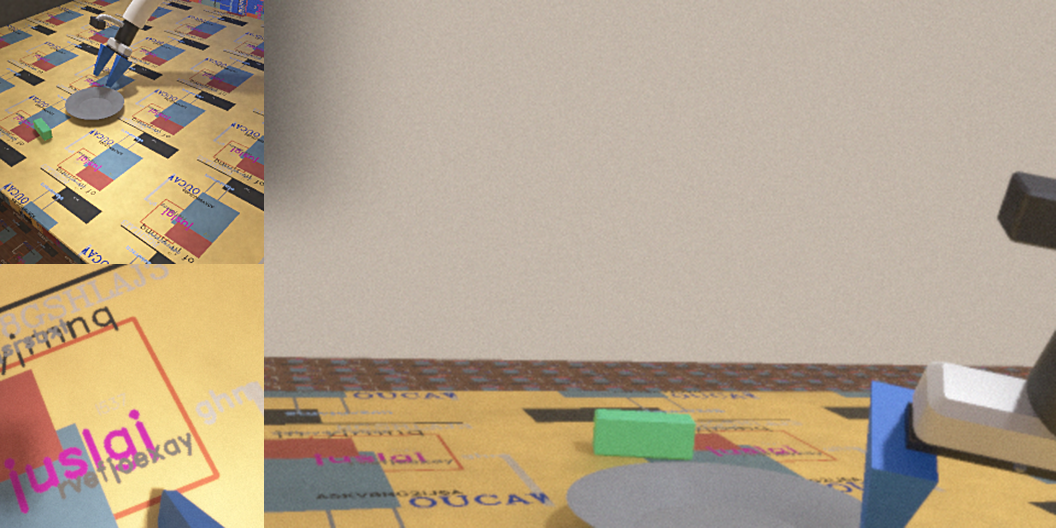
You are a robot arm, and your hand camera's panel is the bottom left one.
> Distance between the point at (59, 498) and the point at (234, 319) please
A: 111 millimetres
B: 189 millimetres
A
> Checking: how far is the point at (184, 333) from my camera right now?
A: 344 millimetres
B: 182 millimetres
B
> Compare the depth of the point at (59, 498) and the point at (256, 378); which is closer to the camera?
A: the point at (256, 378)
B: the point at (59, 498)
B
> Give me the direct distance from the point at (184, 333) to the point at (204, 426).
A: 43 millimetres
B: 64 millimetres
A
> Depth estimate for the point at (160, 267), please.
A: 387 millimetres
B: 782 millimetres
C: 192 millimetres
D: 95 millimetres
C
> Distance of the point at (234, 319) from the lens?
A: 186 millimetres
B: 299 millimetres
A
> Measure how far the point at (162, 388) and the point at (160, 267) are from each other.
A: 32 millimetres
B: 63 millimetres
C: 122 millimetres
B
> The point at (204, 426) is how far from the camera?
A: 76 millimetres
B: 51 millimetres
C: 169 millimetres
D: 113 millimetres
C
